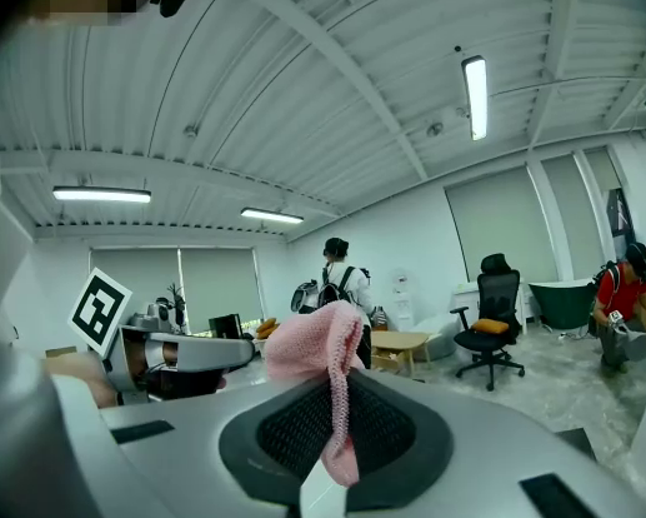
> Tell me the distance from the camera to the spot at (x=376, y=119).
Estimated at 1.81 meters.
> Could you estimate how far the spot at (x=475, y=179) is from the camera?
2.52 meters, roughly.
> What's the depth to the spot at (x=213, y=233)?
The camera is 3.89 meters from the spot at (x=213, y=233).
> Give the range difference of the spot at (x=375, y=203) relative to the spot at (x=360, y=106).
The spot at (x=375, y=203) is 1.98 meters farther back.
